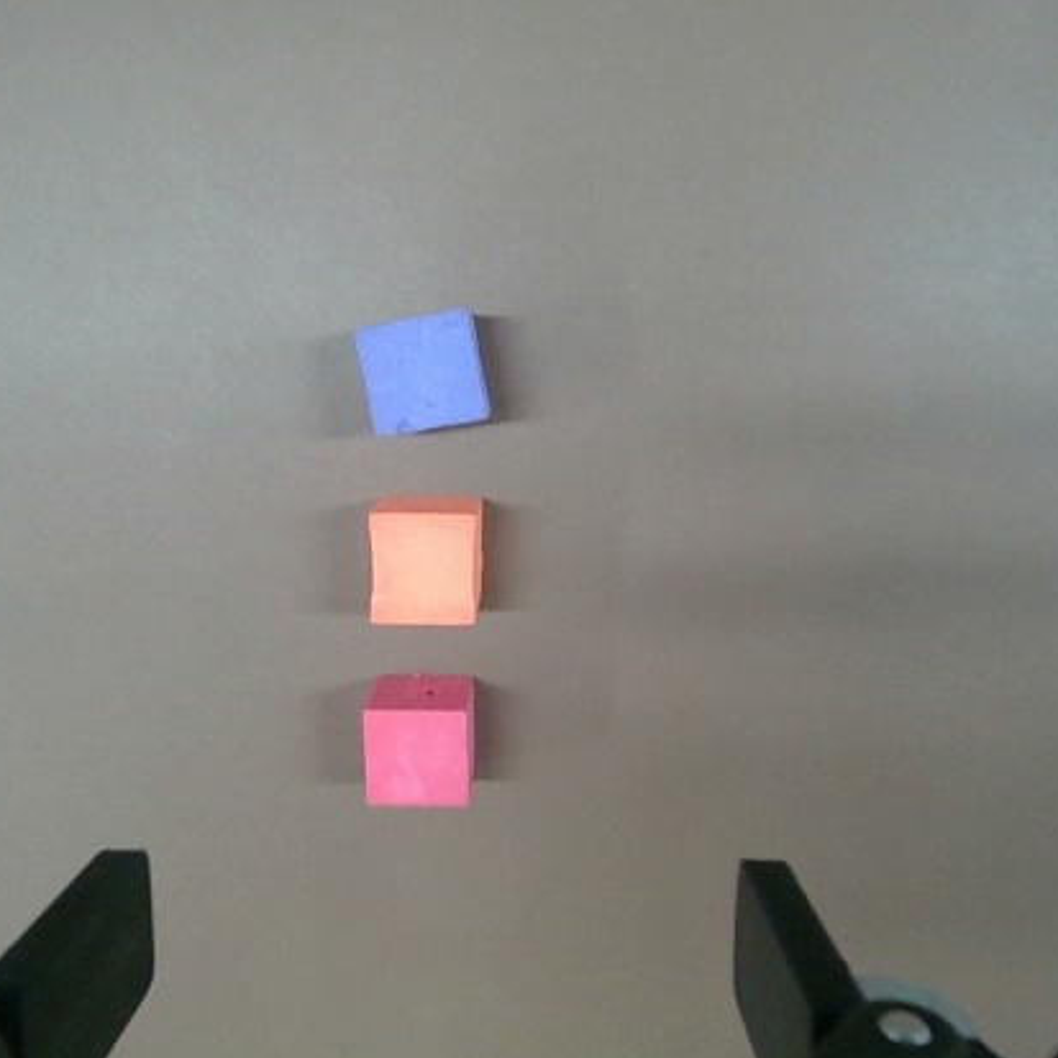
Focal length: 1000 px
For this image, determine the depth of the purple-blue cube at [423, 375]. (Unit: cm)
Estimated at 53.1 cm.

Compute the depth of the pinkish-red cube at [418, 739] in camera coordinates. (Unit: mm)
The pinkish-red cube at [418, 739] sits about 573 mm away.

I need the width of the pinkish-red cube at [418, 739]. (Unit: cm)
Best guess: 6.5 cm.

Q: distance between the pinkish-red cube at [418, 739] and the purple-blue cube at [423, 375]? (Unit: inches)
About 8.1 in, straight-line.

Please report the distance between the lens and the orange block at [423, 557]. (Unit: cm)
Maybe 55.1 cm.

